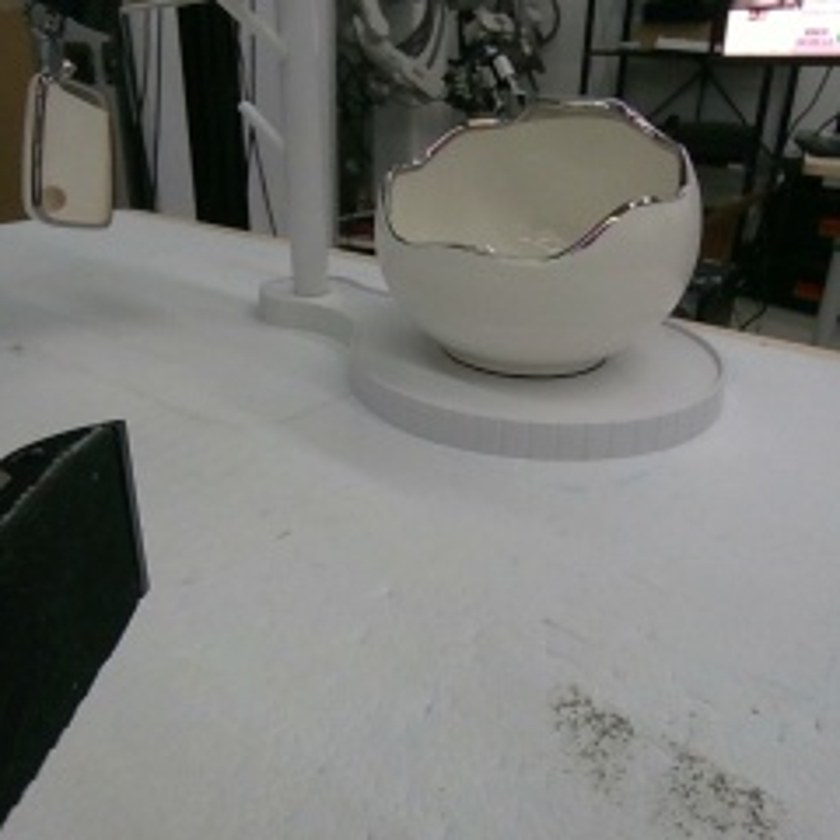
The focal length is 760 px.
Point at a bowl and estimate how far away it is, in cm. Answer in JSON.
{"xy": [540, 218], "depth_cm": 36.2}
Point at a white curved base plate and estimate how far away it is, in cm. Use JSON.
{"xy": [614, 411], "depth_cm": 28.8}
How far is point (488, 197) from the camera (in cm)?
36.2
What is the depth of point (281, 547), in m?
0.23
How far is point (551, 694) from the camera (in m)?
0.18
